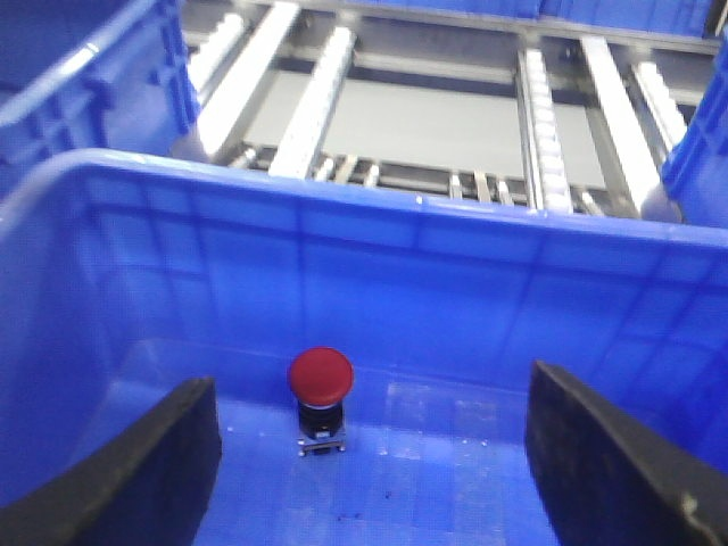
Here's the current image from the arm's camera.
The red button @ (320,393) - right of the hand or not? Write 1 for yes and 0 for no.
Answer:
0
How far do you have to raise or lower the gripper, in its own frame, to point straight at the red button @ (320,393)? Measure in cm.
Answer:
11.4 centimeters down.
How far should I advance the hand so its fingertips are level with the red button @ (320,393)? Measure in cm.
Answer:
17.8 centimeters.
